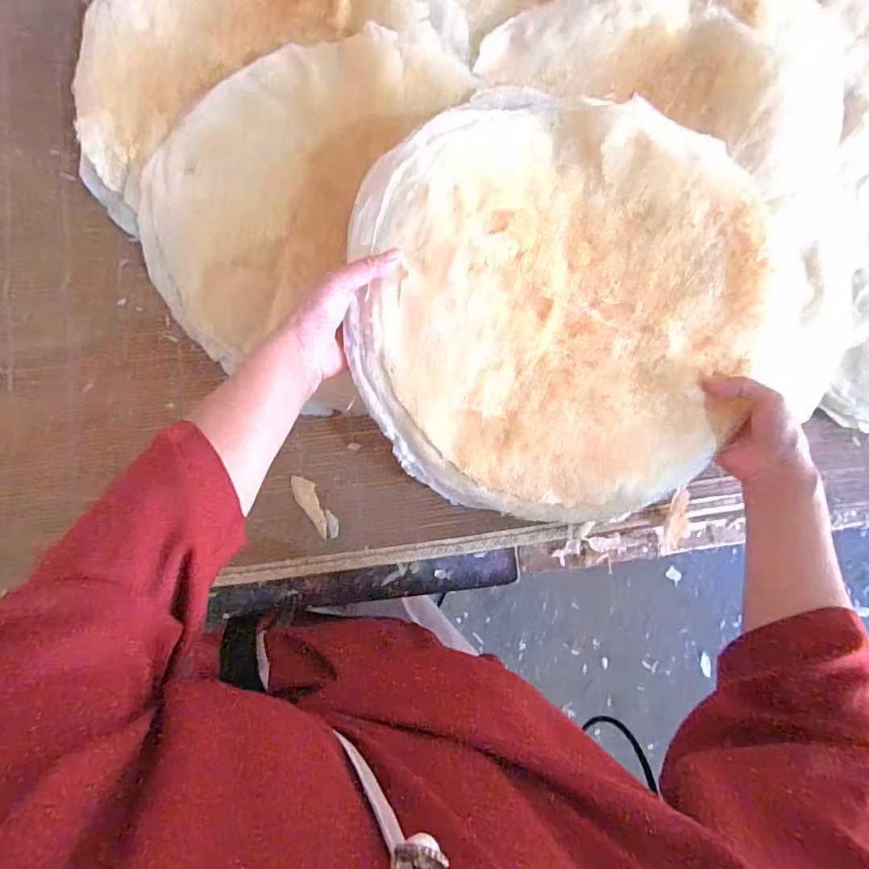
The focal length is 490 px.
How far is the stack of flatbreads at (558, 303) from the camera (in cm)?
42.9
